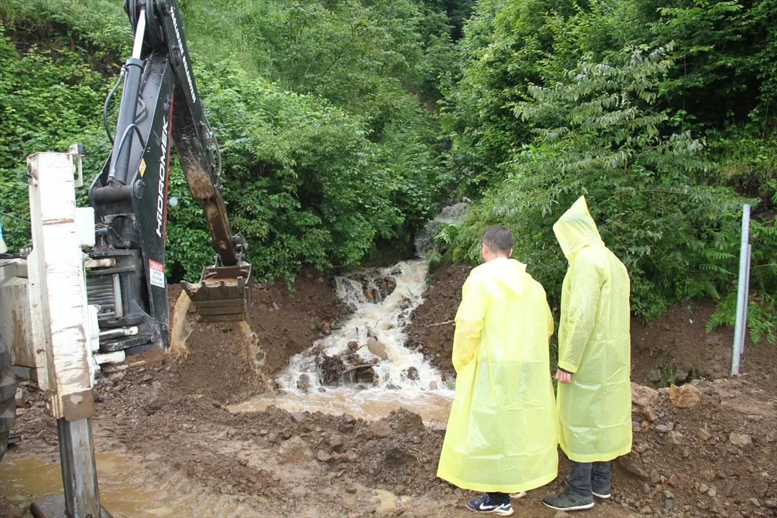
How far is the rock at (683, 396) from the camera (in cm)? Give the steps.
Opposite edges: (668, 396), (701, 396)
True size: about 26.7 cm
Size in the image = 701 - 668 = 33 px
Focal length: about 530 px
Depth = focal length * true size / size in the image = 530 * 26.7 / 33 = 428.8 cm
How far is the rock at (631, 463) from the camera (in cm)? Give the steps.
Opposite edges: (632, 450), (648, 481)
True size: about 23.9 cm
Size in the image = sqrt((648 - 632)^2 + (481 - 450)^2) = 35 px
Depth = focal length * true size / size in the image = 530 * 23.9 / 35 = 361.9 cm
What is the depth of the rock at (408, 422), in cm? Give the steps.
Opposite edges: (395, 426), (424, 426)
True size: about 24.5 cm
Size in the image = 424 - 395 = 29 px
Depth = focal length * true size / size in the image = 530 * 24.5 / 29 = 447.8 cm
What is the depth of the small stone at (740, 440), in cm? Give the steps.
Opposite edges: (728, 439), (751, 442)
True size: about 17.2 cm
Size in the image = sqrt((751 - 728)^2 + (442 - 439)^2) = 23 px
Depth = focal length * true size / size in the image = 530 * 17.2 / 23 = 396.3 cm
